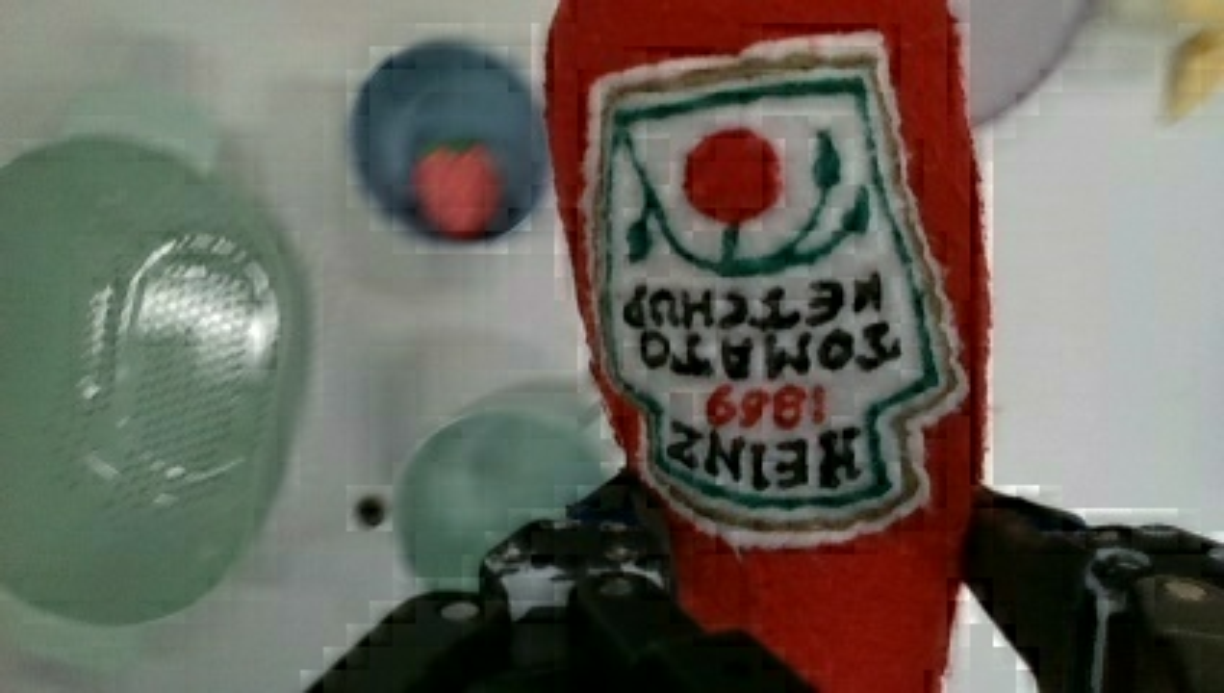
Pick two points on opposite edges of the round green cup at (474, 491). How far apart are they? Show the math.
Physical span ≈ 12.4 cm
Endpoints: (402, 550), (587, 401)
Span in pixels = sqrt((587 - 402)^2 + (550 - 401)^2) = 238 px
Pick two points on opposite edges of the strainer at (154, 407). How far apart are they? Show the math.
Physical span ≈ 25.1 cm
Endpoints: (154, 148), (154, 619)
Span in pixels = 619 - 148 = 471 px
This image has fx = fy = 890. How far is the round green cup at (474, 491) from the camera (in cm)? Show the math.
Depth = focal length * physical span / span in pixels = 890 * 12.4 / 238 = 46.4 cm
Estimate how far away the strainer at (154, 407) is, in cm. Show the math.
Depth = focal length * physical span / span in pixels = 890 * 25.1 / 471 = 47.4 cm
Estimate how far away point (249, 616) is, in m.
0.466
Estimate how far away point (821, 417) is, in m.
0.140
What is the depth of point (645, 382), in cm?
14.3
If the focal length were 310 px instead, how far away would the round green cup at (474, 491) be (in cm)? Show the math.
Depth = focal length * physical span / span in pixels = 310 * 12.4 / 238 = 16.2 cm
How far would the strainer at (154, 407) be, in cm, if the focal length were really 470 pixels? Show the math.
Depth = focal length * physical span / span in pixels = 470 * 25.1 / 471 = 25.0 cm
